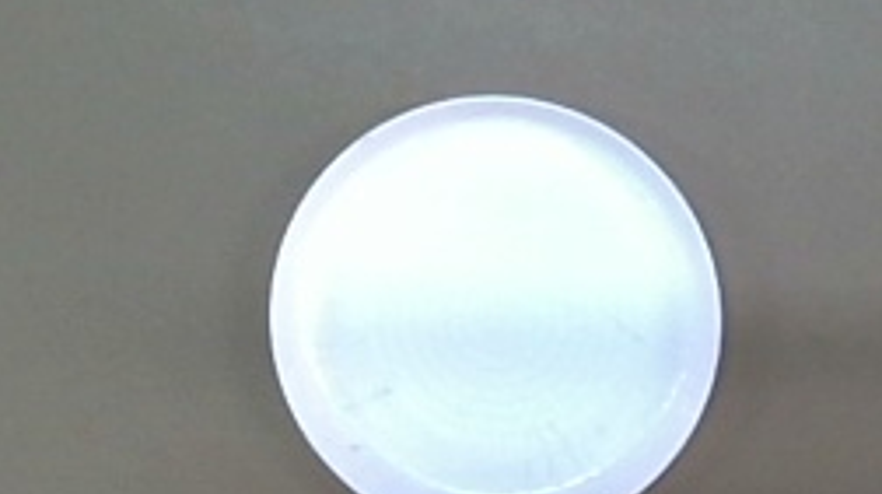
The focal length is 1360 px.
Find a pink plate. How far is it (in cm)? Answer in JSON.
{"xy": [498, 317], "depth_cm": 57.0}
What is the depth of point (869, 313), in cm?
57.2
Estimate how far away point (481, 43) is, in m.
0.557
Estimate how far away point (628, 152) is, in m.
0.549
